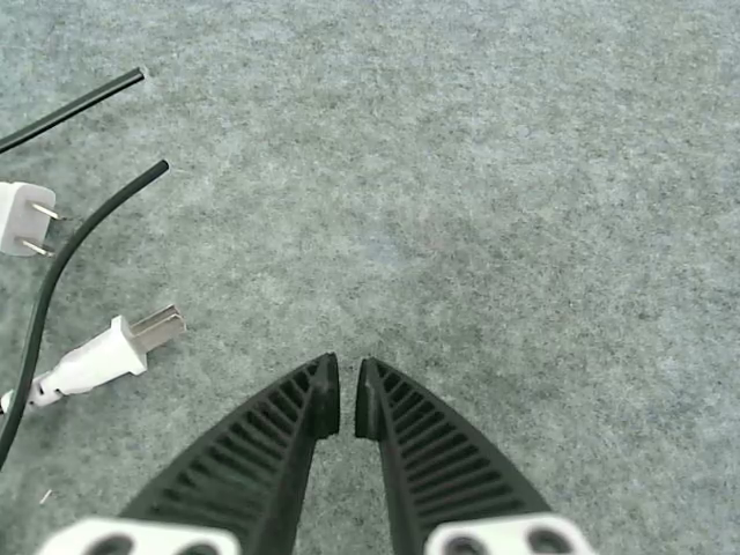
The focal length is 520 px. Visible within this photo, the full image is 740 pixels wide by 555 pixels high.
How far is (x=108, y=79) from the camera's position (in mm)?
225

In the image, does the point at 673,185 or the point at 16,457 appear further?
the point at 673,185

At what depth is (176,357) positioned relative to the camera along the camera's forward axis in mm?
175

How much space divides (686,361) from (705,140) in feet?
0.385

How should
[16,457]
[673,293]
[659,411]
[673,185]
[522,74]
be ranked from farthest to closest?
[522,74], [673,185], [673,293], [659,411], [16,457]

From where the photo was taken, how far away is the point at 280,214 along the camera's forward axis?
0.669ft

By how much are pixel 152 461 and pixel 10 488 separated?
0.040m

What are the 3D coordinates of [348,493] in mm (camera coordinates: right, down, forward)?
(-10, 67, 162)

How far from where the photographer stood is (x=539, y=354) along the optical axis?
0.190 m

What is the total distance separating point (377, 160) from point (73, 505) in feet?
0.531

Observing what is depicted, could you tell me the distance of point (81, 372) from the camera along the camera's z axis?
153mm

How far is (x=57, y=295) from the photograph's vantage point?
0.180 m

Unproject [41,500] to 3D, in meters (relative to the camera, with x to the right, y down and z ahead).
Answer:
(-0.099, 0.065, 0.152)

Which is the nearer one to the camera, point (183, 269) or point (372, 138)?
point (183, 269)

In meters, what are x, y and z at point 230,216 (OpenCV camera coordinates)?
(-0.058, -0.024, 0.201)

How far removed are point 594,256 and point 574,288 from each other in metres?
0.019

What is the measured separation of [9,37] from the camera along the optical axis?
0.753ft

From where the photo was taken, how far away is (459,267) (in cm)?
20.3

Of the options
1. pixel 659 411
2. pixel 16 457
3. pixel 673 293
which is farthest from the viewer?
pixel 673 293

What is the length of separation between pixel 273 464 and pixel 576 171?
191 millimetres

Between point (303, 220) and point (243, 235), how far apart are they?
24mm

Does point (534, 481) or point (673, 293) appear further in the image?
point (673, 293)

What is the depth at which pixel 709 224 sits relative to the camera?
0.226m
